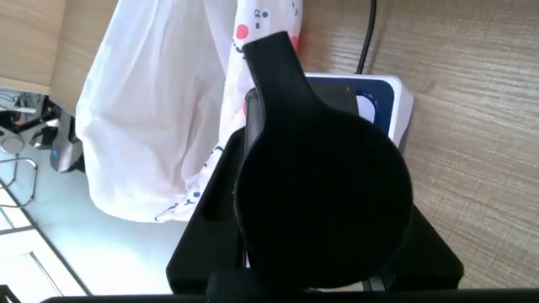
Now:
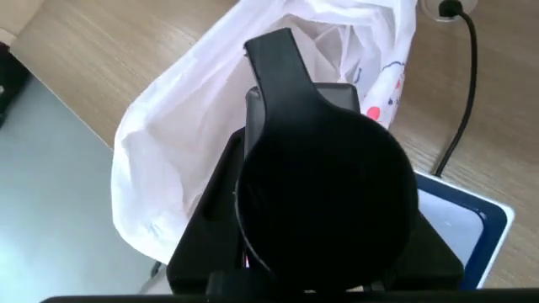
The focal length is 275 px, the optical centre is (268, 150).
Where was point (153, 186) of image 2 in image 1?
[127, 163]
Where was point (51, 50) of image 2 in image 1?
[70, 86]
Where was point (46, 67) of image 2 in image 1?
[70, 101]
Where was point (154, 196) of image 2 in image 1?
[130, 171]
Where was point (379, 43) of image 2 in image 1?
out of view
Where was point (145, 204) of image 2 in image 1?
[121, 179]
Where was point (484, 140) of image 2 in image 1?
[410, 14]
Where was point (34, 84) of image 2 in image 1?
hidden
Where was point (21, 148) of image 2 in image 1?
hidden
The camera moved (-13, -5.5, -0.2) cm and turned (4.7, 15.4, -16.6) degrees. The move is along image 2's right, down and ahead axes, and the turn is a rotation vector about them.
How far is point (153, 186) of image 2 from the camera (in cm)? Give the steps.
In image 1: (127, 163)
Lens distortion: small
Without the rotation = (127, 163) rotated by (-4.7, -15.4, 16.6) degrees = (16, 129)
Disparity in x = 16 - 153 = -137 px
Pixels from centre = 16 - 268 = -252 px
Depth = (focal length * move right - pixels from centre * move ahead) / disparity = (275 * (-13) - (-252) * (-0.2)) / (-137) = (-3575 - 50.4) / (-137) = -3625.4 / (-137) = 26.5 cm
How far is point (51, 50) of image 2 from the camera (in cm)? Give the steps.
In image 1: (70, 86)
Lens distortion: small
Without the rotation = (70, 86) rotated by (-4.7, -15.4, 16.6) degrees = (-29, 17)
Disparity in x = -29 - 51 = -80 px
Pixels from centre = -29 - 268 = -297 px
Depth = (focal length * move right - pixels from centre * move ahead) / disparity = (275 * (-13) - (-297) * (-0.2)) / (-80) = (-3575 - 59.4) / (-80) = -3634.4 / (-80) = 45.4 cm
